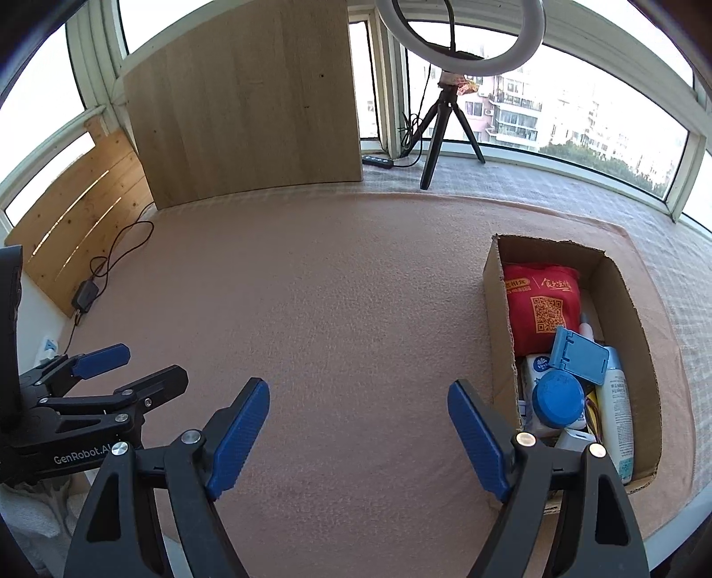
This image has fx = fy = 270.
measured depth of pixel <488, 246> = 329 mm
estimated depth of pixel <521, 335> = 208 mm
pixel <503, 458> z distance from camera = 62 mm
